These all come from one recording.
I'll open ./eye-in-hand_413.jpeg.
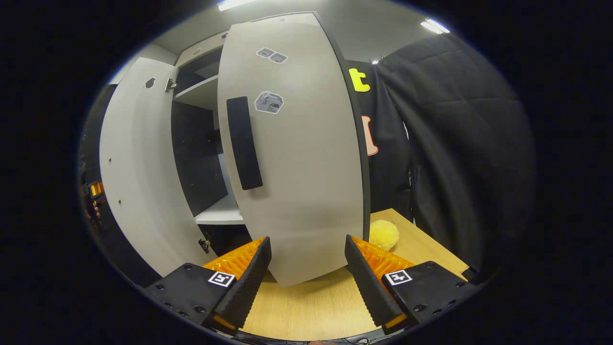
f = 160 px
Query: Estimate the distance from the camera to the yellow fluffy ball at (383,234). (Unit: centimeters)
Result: 46.6
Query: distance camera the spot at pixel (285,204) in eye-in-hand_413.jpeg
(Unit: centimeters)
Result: 26.6
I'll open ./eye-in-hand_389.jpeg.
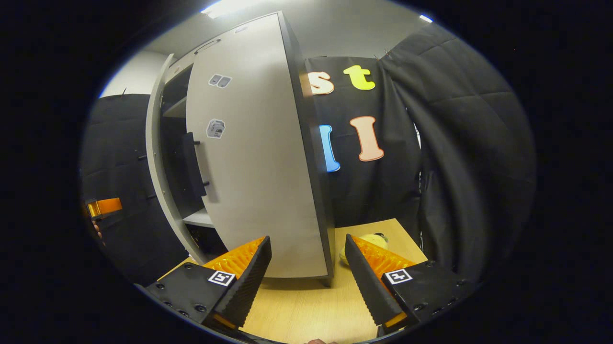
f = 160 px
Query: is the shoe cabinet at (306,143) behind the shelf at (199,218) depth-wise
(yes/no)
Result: no
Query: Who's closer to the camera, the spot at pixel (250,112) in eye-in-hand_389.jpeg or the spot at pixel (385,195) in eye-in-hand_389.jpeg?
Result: spot at pixel (250,112) in eye-in-hand_389.jpeg
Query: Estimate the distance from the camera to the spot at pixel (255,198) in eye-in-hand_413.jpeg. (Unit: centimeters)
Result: 24.9
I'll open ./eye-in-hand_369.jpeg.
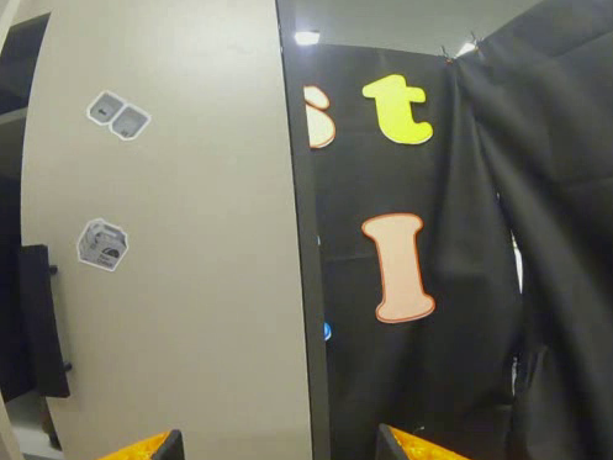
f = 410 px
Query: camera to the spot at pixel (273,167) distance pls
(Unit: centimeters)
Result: 31.8
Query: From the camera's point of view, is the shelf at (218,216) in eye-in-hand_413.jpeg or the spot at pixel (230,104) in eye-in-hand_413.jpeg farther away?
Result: shelf at (218,216) in eye-in-hand_413.jpeg
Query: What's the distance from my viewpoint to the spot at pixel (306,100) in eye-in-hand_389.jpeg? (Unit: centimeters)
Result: 26.1
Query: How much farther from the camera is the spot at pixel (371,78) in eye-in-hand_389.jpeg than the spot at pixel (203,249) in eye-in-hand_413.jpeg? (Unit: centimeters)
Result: 46.0
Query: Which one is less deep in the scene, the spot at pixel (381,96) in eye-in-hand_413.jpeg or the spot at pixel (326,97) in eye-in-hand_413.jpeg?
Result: spot at pixel (326,97) in eye-in-hand_413.jpeg
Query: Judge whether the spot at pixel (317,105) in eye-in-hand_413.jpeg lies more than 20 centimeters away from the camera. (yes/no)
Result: yes
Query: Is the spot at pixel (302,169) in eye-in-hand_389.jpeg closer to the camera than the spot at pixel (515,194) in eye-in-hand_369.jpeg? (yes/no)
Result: yes
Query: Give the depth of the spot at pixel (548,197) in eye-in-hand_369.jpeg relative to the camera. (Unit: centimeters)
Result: 82.4
